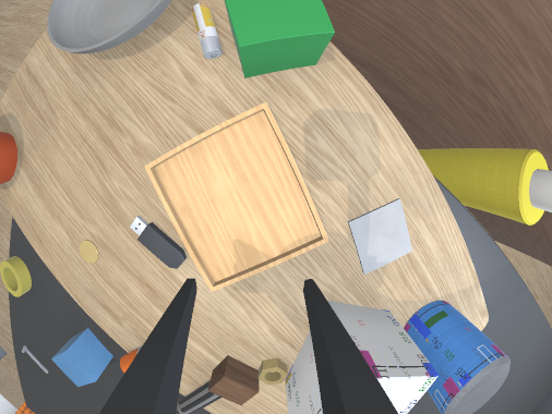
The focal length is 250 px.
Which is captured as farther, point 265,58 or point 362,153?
point 362,153

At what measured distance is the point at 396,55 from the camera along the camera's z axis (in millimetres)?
502

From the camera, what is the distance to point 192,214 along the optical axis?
0.188 metres

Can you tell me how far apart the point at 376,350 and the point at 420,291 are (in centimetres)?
10.3

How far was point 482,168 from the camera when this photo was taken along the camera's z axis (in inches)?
9.84

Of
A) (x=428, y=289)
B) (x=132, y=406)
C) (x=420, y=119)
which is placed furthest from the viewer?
(x=420, y=119)

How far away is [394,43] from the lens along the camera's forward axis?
1.520 feet

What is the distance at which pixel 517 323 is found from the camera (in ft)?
0.824

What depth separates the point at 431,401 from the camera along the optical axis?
0.262 meters

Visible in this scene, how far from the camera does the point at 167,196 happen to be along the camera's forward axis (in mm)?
183

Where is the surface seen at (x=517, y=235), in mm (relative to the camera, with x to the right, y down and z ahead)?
(1214, 118, 857)

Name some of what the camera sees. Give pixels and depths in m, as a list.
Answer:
- coin (88, 251): 0.188 m
- block (235, 380): 0.189 m
- USB stick (158, 243): 0.183 m
- box (382, 355): 0.142 m
- nut (273, 376): 0.217 m
- tile (381, 235): 0.201 m

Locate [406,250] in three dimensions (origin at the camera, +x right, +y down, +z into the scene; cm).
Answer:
(11.7, 3.7, 20.5)

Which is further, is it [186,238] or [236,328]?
[236,328]

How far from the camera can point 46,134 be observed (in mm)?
168

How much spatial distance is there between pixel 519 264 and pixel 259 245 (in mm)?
2183

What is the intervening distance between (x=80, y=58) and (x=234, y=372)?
334 millimetres
